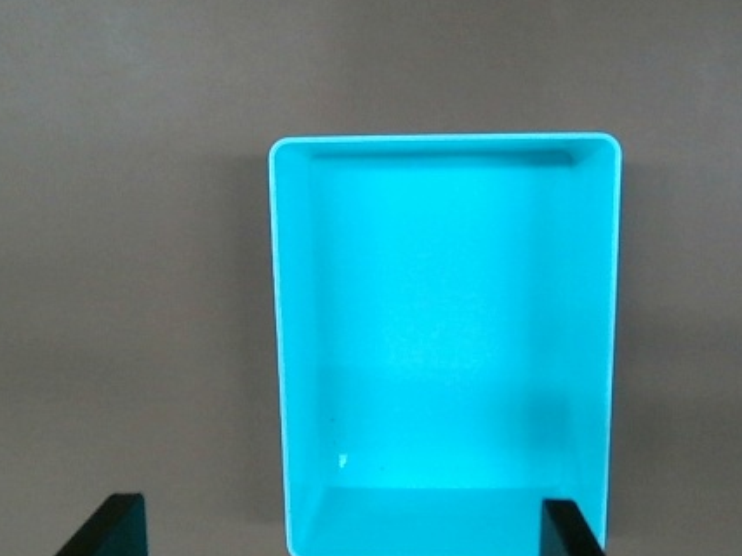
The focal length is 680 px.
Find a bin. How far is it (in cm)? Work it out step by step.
Location: (443, 143)
Edge pixels: (279, 351), (614, 347)
Size in pixels = sqrt((614 - 279)^2 + (351 - 347)^2) = 335 px
Physical size: about 24.2 cm
Depth = focal length * physical size / size in pixels = 680 * 24.2 / 335 = 49.1 cm
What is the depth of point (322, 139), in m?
0.476
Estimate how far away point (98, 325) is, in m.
0.593
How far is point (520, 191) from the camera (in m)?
0.555
